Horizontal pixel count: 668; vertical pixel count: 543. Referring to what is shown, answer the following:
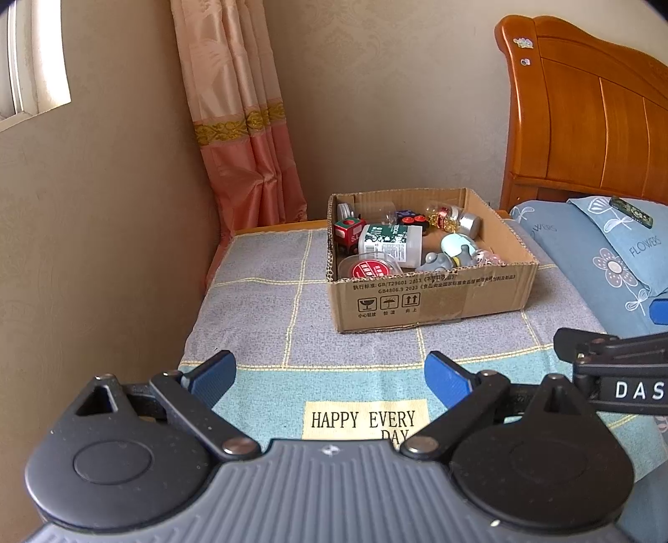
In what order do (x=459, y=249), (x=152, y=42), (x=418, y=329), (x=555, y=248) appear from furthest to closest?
1. (x=555, y=248)
2. (x=152, y=42)
3. (x=459, y=249)
4. (x=418, y=329)

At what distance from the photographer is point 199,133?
66.2 cm

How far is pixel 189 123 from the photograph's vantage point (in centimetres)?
66.6

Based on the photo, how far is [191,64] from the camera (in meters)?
0.539

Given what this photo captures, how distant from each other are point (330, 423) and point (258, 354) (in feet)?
0.408

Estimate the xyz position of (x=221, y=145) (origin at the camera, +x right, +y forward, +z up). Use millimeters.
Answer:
(-267, 678, 330)

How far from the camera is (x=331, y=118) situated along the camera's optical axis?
0.932 metres

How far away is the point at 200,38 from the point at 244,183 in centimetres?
40.7

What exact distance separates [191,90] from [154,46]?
15.7 cm

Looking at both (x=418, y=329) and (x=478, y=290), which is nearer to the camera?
(x=478, y=290)

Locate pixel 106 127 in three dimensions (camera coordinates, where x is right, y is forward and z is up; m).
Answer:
(-0.416, 0.412, 0.284)

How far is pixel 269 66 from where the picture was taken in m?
0.671

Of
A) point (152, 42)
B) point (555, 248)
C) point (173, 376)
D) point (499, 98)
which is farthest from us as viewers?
point (499, 98)

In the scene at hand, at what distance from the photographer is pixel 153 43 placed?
460 mm

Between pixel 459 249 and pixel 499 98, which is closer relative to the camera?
pixel 459 249

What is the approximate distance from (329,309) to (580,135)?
3.161ft

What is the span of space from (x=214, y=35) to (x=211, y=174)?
373 mm

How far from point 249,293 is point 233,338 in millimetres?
84

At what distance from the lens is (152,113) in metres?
0.529

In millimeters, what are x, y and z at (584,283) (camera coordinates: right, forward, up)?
(563, 521, -7)

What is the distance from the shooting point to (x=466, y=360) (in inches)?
12.38

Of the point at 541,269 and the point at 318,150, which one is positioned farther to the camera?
the point at 318,150

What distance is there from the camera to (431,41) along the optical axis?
728 mm
